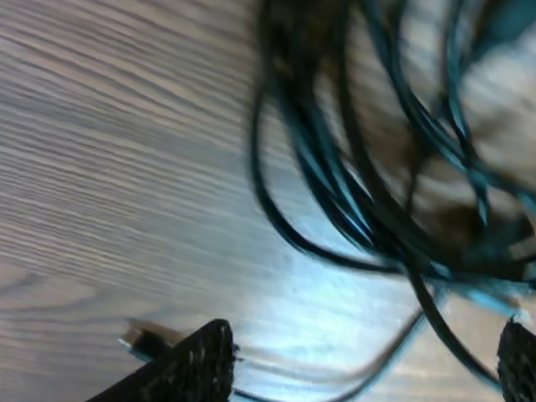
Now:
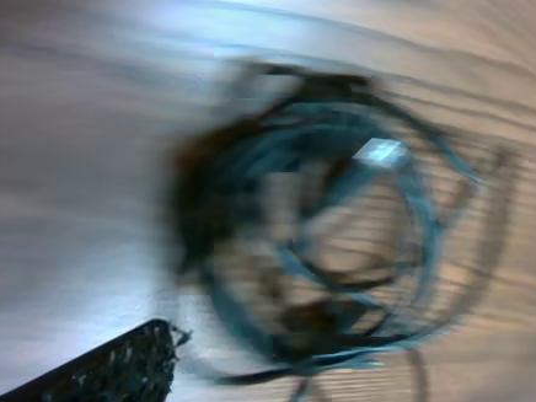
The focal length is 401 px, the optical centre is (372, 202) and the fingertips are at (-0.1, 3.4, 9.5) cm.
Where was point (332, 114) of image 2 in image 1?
out of view
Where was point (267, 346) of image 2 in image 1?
[369, 228]
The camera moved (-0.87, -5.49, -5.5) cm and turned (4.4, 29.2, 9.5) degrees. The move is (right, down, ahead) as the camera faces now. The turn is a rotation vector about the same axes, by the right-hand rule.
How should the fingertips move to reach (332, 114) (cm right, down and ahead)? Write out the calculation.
Same point in image 1: out of view, so can't triangulate
Depth by eye ≈ 17.2 cm
Right of the camera = (x − centre x) × depth ÷ focal length = (332 − 372) × 17.2 ÷ 401 = -1.7 cm
Down from the camera = (y − centre y) × depth ÷ focal length = (114 − 202) × 17.2 ÷ 401 = -3.8 cm
Offset = (right, down, depth) − fingertips = (-1.7, -3.8, 17.2) − (-0.1, 3.4, 9.5) = (-1.6, -7.2, 7.7) cm
Between the fingers? no
